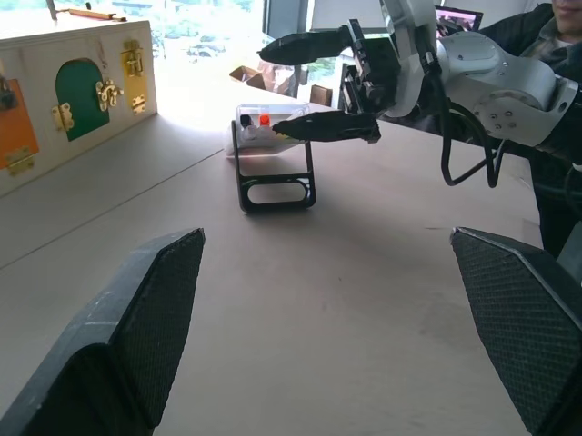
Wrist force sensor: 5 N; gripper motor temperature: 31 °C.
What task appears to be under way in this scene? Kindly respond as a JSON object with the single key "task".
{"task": "robotic manipulation of objects on a table"}
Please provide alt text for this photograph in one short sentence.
A robotic arm extends over a pale table beside a box fitted with colourful panels and latches.
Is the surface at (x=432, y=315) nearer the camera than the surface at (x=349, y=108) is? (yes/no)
yes
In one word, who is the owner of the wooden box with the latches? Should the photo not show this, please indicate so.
Unknown
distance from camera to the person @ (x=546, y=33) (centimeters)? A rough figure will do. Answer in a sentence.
The person @ (x=546, y=33) sits about 89 centimeters away.
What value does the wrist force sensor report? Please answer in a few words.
It reports 5 N.
